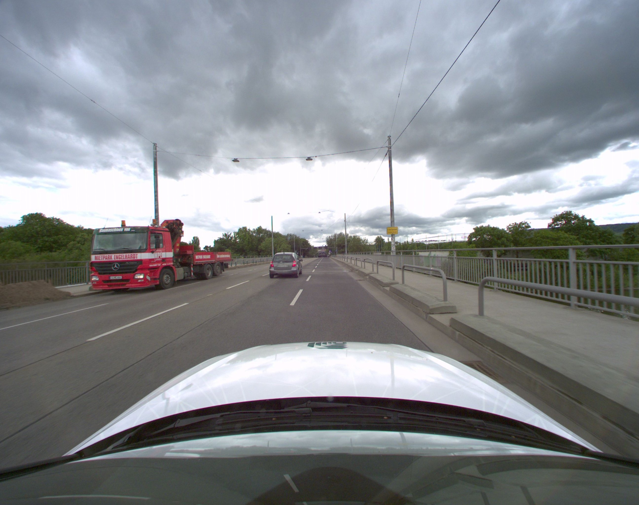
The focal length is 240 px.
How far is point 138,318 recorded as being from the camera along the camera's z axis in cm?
558

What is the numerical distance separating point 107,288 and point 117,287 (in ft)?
1.44

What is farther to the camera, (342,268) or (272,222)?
(272,222)

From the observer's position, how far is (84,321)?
5558mm

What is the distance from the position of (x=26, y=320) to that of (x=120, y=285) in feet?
13.5

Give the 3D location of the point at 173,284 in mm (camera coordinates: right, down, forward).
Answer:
(-7669, 1672, 12161)

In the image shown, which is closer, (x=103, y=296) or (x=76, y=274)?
(x=103, y=296)

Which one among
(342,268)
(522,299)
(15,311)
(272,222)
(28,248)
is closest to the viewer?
(522,299)

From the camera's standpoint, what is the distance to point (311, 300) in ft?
24.2

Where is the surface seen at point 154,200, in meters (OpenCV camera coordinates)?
(-14.02, -4.11, 19.82)

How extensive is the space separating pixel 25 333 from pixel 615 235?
10360 centimetres

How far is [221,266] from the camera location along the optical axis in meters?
17.6

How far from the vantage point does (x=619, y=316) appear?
4.34 meters

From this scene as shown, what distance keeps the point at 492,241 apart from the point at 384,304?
76.9m

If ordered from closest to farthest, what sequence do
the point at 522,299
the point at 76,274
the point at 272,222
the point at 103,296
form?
the point at 522,299, the point at 103,296, the point at 76,274, the point at 272,222

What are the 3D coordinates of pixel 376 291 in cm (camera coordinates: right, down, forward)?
(201, 150, 911)

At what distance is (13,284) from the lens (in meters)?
10.3

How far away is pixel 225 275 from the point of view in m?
18.0

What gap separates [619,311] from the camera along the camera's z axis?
4.16 m

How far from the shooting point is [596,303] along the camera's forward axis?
464cm

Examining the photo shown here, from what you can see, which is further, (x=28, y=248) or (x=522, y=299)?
(x=28, y=248)

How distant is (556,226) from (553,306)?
9328cm

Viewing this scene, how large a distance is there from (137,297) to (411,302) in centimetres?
951
